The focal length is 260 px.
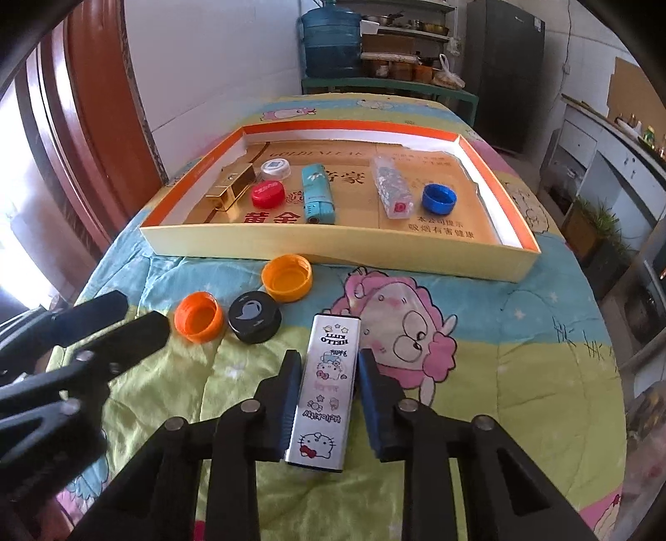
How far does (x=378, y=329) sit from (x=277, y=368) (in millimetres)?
58

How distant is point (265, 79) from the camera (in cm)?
51.9

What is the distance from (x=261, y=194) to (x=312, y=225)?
0.09 m

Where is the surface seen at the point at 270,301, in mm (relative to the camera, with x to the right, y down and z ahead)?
(-33, 6, 139)

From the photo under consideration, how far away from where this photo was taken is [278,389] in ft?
0.29

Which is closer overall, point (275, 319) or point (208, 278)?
point (275, 319)

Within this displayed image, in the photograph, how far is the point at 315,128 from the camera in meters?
0.28

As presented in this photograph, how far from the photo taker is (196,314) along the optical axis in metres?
0.14

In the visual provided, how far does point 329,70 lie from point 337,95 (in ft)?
1.72

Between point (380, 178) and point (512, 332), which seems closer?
point (512, 332)

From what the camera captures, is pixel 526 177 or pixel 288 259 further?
pixel 526 177

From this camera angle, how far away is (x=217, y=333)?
13.8cm

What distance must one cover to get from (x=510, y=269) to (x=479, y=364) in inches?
2.81

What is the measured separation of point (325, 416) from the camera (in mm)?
104

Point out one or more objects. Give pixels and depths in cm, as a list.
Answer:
- shallow cardboard tray [316,248]: 15.5 cm
- black cap [254,317]: 13.3 cm
- orange cap [198,316]: 14.1 cm
- yellow-orange cap [287,278]: 15.6 cm
- white Hello Kitty case [328,387]: 11.1 cm

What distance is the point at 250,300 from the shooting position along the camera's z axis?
140 mm

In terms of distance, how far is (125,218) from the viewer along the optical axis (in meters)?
0.24

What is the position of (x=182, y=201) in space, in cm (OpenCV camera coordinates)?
(-14.2, -8.6, 20.6)
